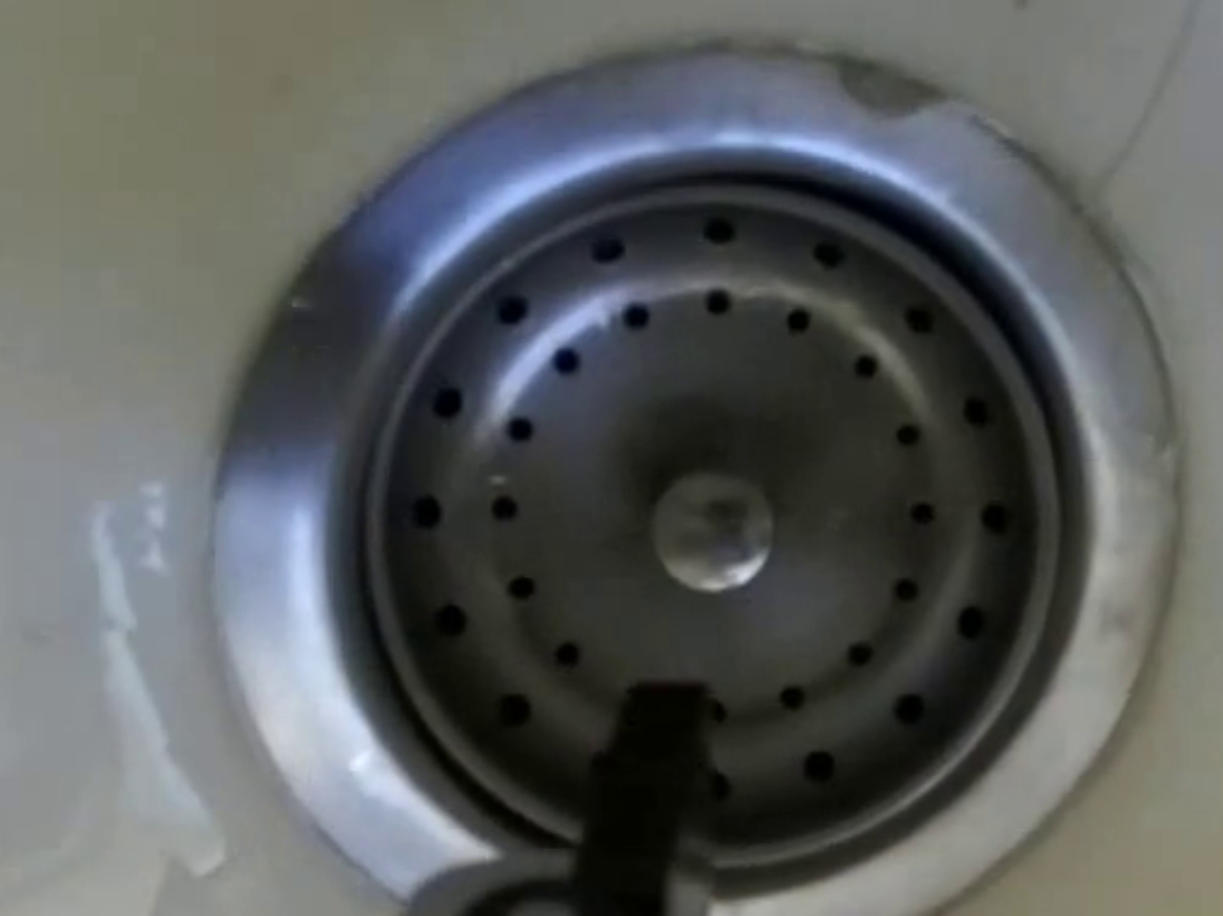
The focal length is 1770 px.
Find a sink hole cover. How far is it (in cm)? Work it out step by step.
Location: (699, 416)
Edge pixels: (245, 392), (1162, 599)
Size in pixels = √((1162 - 245)² + (599 - 392)²) = 940 px
Physical size ≈ 10.9 cm
Distance from the camera = focal length × physical size / size in pixels = 1770 × 10.9 / 940 = 20.5 cm
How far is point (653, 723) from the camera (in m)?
0.14
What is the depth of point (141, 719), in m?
0.19
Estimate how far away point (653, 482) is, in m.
0.20
